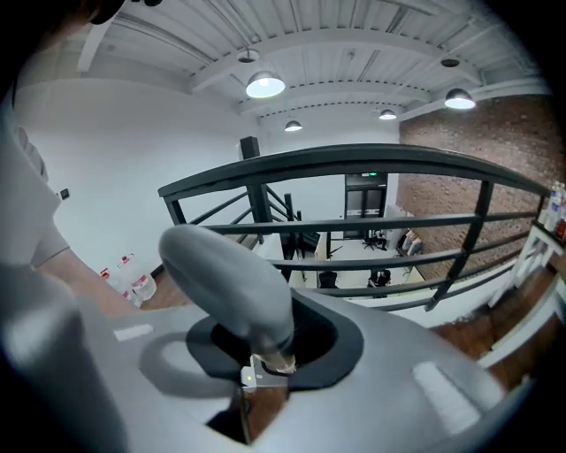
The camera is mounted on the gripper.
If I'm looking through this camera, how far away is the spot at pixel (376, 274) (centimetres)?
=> around 317.7 centimetres
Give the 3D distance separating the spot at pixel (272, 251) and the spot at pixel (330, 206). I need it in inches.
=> around 185.8 inches
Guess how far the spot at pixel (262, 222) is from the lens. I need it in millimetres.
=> around 1691 millimetres
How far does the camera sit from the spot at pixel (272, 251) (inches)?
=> around 65.1 inches
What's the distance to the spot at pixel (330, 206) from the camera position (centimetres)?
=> around 562.6 centimetres
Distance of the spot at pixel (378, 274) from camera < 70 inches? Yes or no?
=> no
